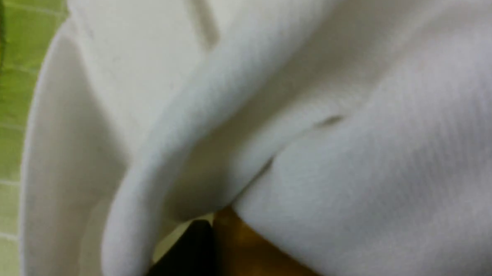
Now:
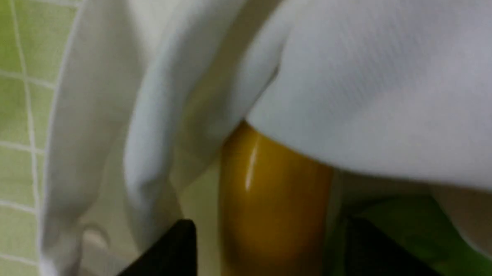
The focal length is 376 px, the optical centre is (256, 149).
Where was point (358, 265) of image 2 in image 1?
on the gripper
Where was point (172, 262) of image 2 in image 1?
on the gripper
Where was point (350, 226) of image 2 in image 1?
on the gripper
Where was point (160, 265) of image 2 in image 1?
on the gripper
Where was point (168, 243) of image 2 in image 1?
on the gripper
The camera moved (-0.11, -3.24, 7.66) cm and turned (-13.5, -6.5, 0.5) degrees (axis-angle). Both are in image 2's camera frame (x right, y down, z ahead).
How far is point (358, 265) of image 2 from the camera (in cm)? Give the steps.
Match in image 1: it moves with the camera, so can't triangulate
Estimated depth ~ 10.3 cm
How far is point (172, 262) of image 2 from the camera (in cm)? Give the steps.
Match in image 1: it moves with the camera, so can't triangulate
Estimated depth ~ 9.2 cm
